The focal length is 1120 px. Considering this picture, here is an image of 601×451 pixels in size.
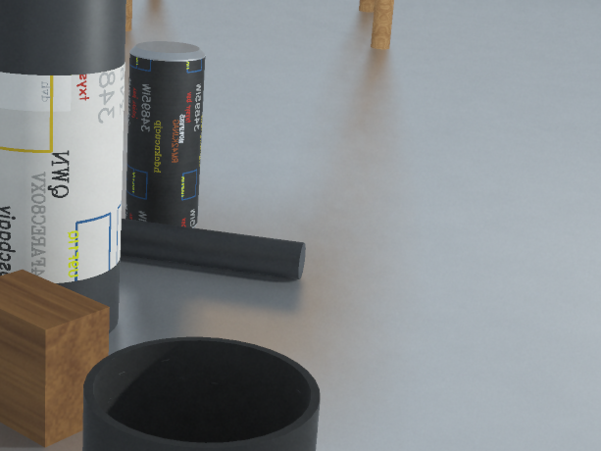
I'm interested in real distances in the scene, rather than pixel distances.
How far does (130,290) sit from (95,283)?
0.281 ft

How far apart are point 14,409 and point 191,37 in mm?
1136

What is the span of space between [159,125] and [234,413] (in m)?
0.40

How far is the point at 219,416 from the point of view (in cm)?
40.8

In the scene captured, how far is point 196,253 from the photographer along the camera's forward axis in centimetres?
74.1

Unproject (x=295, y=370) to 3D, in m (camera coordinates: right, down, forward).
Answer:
(-0.002, 0.049, 0.383)

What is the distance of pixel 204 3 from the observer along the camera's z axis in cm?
194.9

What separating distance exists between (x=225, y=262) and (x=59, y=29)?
228 millimetres

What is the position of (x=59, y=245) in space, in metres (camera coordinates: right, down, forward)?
(-0.130, 0.011, 0.600)

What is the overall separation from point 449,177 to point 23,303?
1.813ft

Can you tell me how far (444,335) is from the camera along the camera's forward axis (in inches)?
26.68

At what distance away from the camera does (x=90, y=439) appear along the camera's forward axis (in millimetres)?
350

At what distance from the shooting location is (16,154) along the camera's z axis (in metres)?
0.58

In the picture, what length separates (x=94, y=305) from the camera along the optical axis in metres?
0.53

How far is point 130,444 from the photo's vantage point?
33.4cm

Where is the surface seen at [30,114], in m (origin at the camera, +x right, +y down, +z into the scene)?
(-0.139, -0.057, 0.572)

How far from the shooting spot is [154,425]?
0.40 m
